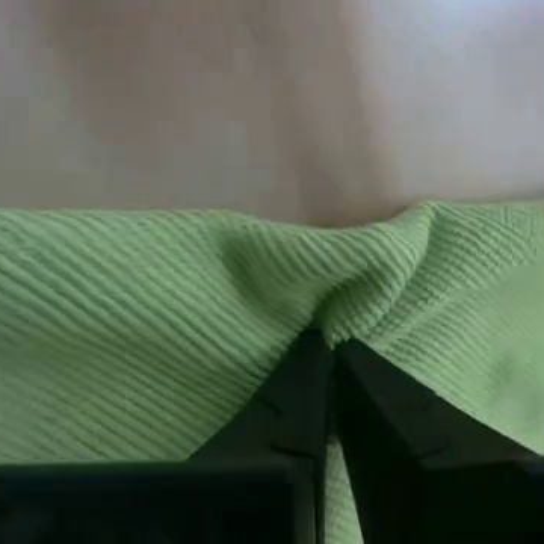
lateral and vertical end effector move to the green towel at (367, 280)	1 cm to the right and 2 cm up
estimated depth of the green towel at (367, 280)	10 cm
